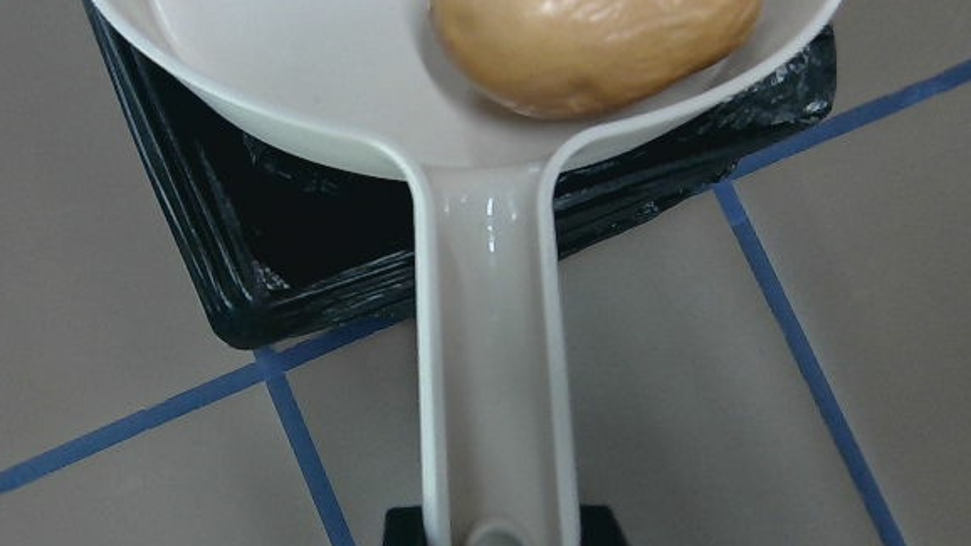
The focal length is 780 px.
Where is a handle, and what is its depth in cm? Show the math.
Position in the image: (498, 456)
Edge pixels: (421, 431), (570, 420)
Size in the image = √((570 - 421)² + (431 - 420)²) = 149 px
True size ≈ 2.8 cm
Depth = focal length · true size / size in the image = 780 · 2.8 / 149 = 14.7 cm
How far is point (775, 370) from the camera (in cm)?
37.3
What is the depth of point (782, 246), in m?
0.380
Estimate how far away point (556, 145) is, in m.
0.223
